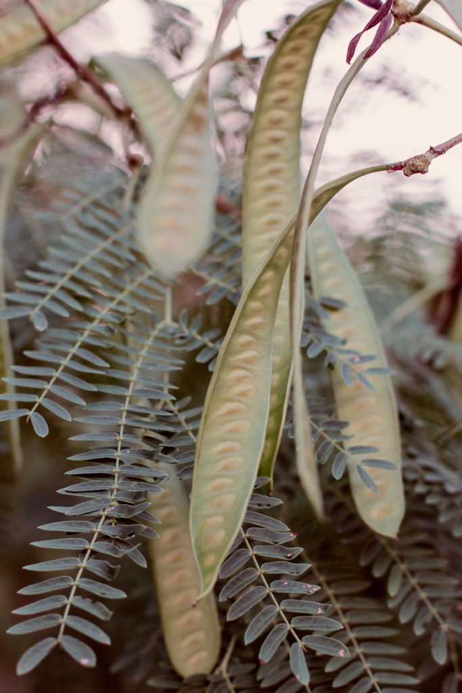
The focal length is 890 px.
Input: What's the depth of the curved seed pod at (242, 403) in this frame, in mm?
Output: Maybe 283 mm.
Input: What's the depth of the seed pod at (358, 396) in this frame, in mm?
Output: Maybe 349 mm.
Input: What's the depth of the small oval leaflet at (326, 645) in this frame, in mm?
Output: Maybe 291 mm.
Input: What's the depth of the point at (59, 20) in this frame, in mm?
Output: Maybe 395 mm.
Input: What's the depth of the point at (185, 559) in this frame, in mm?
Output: Maybe 325 mm.
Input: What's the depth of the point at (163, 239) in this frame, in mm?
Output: Maybe 237 mm.
